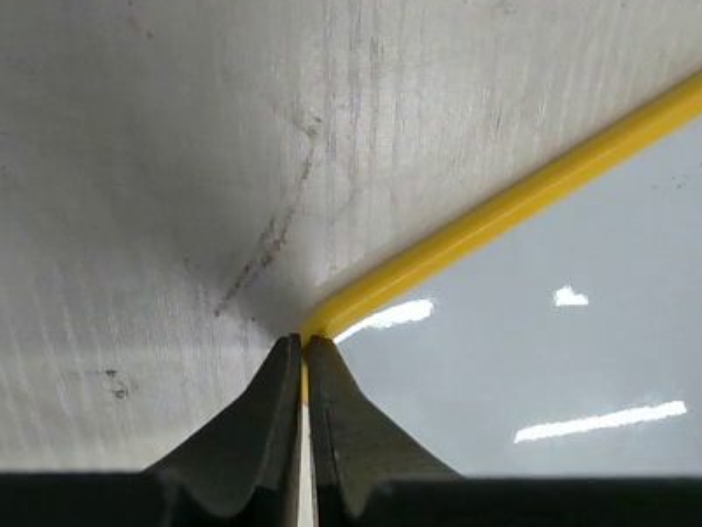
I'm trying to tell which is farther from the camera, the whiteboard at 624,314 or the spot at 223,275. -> the whiteboard at 624,314
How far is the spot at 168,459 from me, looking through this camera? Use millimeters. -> 81 millimeters
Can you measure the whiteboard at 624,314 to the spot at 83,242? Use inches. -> 5.0 inches
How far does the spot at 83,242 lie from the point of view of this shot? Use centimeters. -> 12.7 centimeters
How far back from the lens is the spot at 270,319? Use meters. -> 0.149 meters
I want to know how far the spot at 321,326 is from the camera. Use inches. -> 6.0 inches
